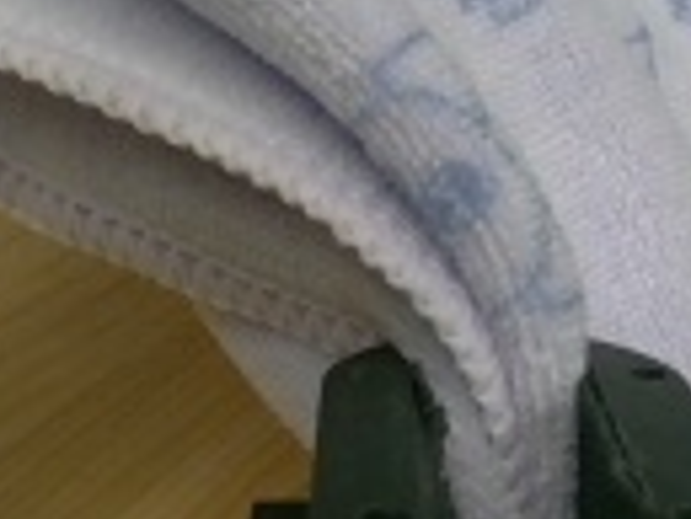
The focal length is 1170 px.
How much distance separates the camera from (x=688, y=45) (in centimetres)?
17.1

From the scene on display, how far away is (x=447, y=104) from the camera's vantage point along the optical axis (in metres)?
0.10

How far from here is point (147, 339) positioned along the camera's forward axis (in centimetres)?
19.3

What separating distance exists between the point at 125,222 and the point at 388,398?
4.6cm

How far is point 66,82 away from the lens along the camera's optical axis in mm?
99

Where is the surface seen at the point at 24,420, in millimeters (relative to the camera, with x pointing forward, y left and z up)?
(181, 50, -25)

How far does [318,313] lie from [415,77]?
3.6 cm

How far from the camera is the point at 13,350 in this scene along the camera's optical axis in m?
0.19

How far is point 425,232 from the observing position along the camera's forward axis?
0.318 feet

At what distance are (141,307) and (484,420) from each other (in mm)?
111

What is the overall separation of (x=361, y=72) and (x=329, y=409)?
1.07 inches

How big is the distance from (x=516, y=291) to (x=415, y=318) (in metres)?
0.01

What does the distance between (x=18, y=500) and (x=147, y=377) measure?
0.03 m

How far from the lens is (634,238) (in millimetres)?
127

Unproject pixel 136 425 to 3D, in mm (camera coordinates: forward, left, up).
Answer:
(183, 33, -26)

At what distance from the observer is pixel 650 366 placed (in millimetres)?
99

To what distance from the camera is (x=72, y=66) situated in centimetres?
9.9

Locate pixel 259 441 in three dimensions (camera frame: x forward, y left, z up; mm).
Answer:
(184, 14, -29)
